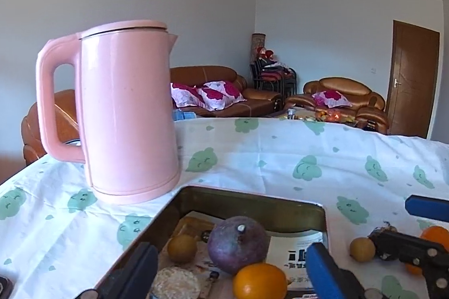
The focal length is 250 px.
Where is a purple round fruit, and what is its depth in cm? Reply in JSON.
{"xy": [238, 241], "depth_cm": 18.3}
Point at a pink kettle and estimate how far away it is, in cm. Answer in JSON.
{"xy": [126, 151], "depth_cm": 28.5}
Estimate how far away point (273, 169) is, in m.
0.403
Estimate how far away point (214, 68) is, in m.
3.230
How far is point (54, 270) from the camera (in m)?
0.186
